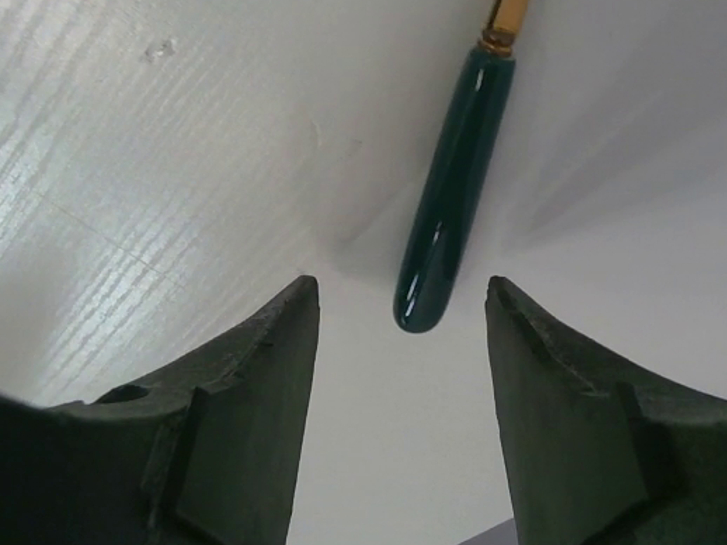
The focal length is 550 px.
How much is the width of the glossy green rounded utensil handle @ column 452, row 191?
0.014m

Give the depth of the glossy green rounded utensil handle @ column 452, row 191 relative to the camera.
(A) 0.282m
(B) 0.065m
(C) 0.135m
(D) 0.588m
(C) 0.135m

